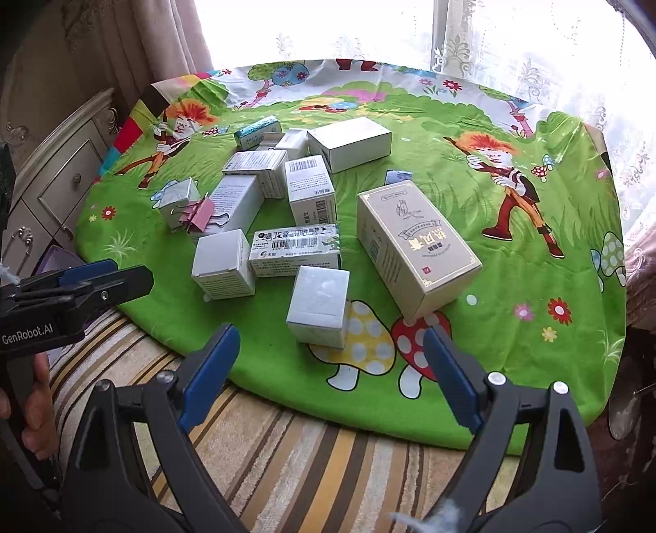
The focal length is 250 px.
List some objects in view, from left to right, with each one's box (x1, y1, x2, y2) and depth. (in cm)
small white box: [158, 178, 200, 230]; 23.7 cm
pink binder clip: [179, 194, 215, 233]; 19.4 cm
small white box: [190, 175, 264, 241]; 22.4 cm
small white box: [191, 229, 255, 300]; 17.2 cm
small white box: [223, 150, 287, 198]; 24.2 cm
small white box: [234, 116, 282, 150]; 33.5 cm
small white box: [250, 224, 341, 277]; 19.6 cm
small white box: [275, 128, 308, 160]; 30.2 cm
small white box: [285, 156, 337, 226]; 20.7 cm
small white box: [287, 266, 350, 348]; 14.4 cm
small white box: [308, 117, 392, 173]; 26.5 cm
beige cardboard box: [357, 181, 482, 320]; 15.0 cm

